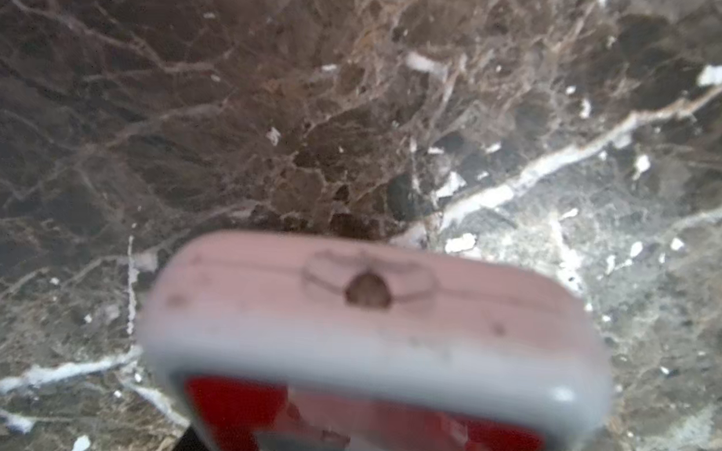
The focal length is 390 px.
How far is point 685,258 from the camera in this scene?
0.392ft

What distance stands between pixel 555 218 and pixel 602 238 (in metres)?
0.016

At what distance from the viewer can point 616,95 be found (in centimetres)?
10.2

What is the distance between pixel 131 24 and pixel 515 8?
97 millimetres

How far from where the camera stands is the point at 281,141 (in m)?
0.104

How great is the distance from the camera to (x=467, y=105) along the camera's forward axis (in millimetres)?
102

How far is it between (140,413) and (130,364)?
1.8cm

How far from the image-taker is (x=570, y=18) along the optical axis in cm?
9.4

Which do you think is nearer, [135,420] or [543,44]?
[543,44]

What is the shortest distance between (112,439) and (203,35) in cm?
12.7

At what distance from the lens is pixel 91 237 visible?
4.43 inches

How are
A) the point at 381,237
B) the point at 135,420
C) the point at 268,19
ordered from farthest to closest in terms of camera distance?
the point at 135,420, the point at 381,237, the point at 268,19

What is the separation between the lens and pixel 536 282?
4.5 centimetres

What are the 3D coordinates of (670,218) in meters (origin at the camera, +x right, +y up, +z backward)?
(0.090, 0.002, -0.115)

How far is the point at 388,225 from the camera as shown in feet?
0.372

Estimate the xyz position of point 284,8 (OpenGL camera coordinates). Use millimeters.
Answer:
(-19, 51, -92)

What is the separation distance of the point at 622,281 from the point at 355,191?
0.085 meters

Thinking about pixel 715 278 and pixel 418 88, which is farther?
pixel 715 278

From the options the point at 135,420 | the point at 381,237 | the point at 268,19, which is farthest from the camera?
the point at 135,420

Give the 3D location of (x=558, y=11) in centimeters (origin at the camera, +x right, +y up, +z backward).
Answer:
(5.0, 5.1, -9.4)

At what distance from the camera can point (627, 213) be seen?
0.114 meters

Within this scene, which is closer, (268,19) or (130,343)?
(268,19)

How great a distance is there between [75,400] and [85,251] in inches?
1.98
